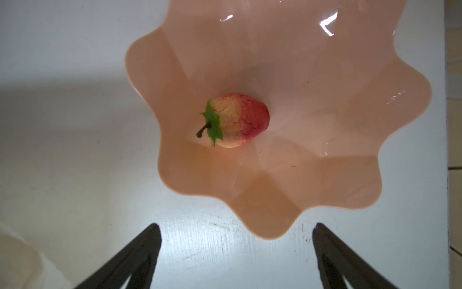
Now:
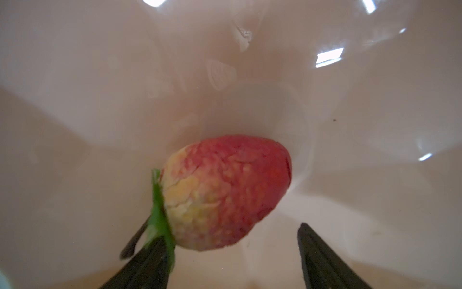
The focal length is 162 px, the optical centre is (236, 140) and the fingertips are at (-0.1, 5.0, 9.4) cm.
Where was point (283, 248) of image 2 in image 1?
[281, 155]
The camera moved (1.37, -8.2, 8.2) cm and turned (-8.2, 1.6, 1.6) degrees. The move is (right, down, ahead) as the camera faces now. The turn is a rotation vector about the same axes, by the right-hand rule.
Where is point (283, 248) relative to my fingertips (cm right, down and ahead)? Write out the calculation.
Same point in image 1: (281, 155)
Lens distortion: small
Corrected for the turn = (281, 155) rotated by (8.2, -1.6, -1.6) degrees = (276, 131)
Shift in y = 131 - 248 = -117 px
Pixels from centre = 131 - 140 = -9 px
Depth = (focal length × move down - pixels from centre × move ahead) / shift = (162 × (-8.2) - (-9) × 8.2) / (-117) = (-1328.4 - (-73.8)) / (-117) = -1254.6 / (-117) = 10.7 cm
Right of the camera ≈ 3.1 cm
Down from the camera ≈ 6.7 cm
Offset = (right, down, depth) - fingertips = (3.1, 6.7, 10.7) - (-0.1, 5.0, 9.4) = (3.2, 1.7, 1.3) cm
Between the fingers? no
